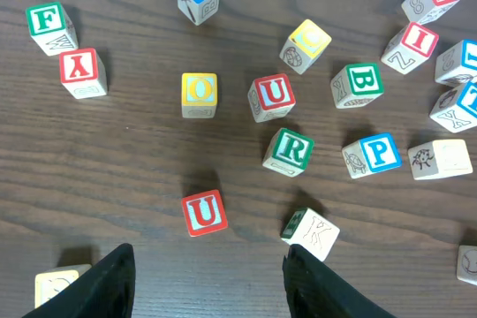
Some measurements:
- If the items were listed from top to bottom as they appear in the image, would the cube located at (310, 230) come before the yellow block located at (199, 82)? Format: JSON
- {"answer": "no"}
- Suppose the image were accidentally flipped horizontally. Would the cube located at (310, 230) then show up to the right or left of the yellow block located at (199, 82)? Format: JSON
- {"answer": "left"}
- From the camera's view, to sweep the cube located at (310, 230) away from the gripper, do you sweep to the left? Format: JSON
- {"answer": "no"}
